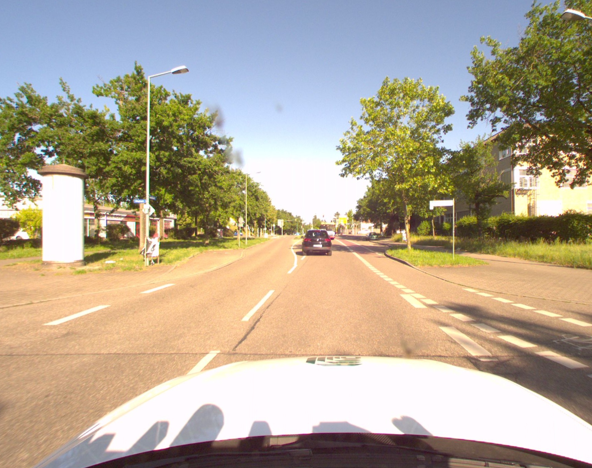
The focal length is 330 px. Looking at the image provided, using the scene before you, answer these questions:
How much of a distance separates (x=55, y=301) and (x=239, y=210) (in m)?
35.6

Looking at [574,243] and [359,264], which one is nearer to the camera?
[359,264]

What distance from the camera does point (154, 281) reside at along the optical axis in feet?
38.0

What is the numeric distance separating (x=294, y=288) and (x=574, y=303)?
6472 millimetres

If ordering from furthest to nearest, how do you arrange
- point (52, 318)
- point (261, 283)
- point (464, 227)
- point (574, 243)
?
1. point (464, 227)
2. point (574, 243)
3. point (261, 283)
4. point (52, 318)

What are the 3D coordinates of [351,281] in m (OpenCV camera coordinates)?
(1.80, 1.46, 10.32)

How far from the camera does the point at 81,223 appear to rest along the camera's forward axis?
1509cm

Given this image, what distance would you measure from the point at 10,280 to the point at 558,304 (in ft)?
51.5

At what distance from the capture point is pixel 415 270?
42.9 feet

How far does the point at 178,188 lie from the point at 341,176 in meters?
11.6

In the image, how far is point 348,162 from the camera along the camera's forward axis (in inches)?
789

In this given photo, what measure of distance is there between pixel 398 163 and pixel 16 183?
76.0 ft

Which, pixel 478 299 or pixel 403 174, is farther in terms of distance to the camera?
pixel 403 174

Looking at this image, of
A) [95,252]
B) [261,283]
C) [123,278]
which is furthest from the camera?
[95,252]

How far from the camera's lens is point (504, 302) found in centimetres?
689

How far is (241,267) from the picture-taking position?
1509 centimetres

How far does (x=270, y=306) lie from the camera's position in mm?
7067

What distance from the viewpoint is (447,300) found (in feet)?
23.8

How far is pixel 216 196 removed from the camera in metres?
31.9

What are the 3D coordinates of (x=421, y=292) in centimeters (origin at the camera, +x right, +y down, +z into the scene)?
(327, 147, 830)

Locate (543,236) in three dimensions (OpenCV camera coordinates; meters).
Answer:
(15.07, 0.18, 18.83)

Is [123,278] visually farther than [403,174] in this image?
No

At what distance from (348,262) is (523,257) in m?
8.50
